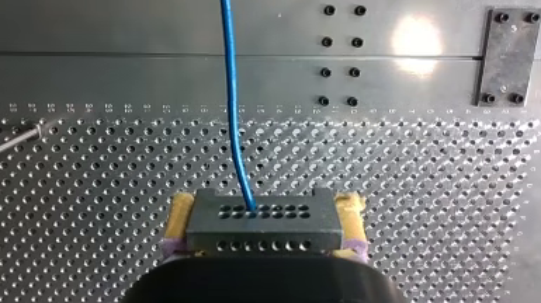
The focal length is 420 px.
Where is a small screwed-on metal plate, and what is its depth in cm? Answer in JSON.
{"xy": [513, 27], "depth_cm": 42.1}
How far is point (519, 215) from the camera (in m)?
0.484
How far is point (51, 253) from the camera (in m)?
0.494
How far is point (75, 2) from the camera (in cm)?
41.5
